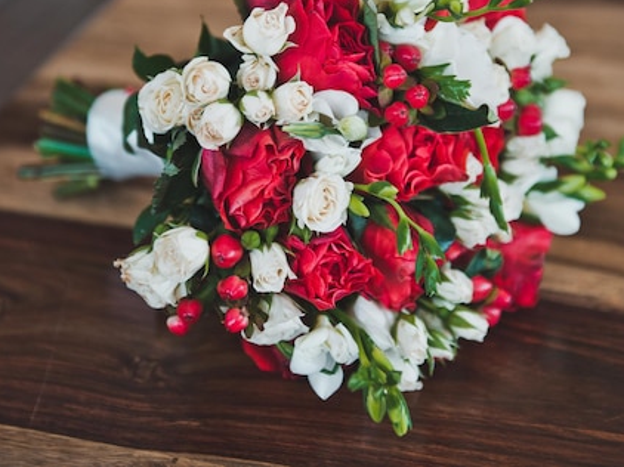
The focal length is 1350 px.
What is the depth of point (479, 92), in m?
0.695
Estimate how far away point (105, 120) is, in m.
0.851
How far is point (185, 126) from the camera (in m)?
0.672
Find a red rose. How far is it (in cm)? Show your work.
Location: (416, 158)
Endpoints: (351, 175), (476, 151)
Size in pixels = √((476 − 351)² + (175 − 151)²) = 127 px
True size ≈ 6.5 cm
Distance = focal length × true size ÷ size in pixels = 1350 × 6.5 ÷ 127 = 69.1 cm
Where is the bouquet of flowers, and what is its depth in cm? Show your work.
Location: (348, 158)
Endpoints: (117, 260), (556, 79)
Size in pixels = √((556 − 117)² + (260 − 79)²) = 475 px
True size ≈ 24.2 cm
Distance = focal length × true size ÷ size in pixels = 1350 × 24.2 ÷ 475 = 68.8 cm
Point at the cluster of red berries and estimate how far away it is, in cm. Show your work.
Location: (224, 288)
Endpoints: (182, 334), (241, 246)
Size in pixels = √((241 − 182)² + (334 − 246)²) = 106 px
True size ≈ 5.3 cm
Distance = focal length × true size ÷ size in pixels = 1350 × 5.3 ÷ 106 = 67.5 cm
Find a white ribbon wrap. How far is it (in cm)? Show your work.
Location: (113, 141)
Endpoints: (96, 98), (135, 176)
Size in pixels = √((135 − 96)² + (176 − 98)²) = 87 px
True size ≈ 5.5 cm
Distance = focal length × true size ÷ size in pixels = 1350 × 5.5 ÷ 87 = 85.3 cm
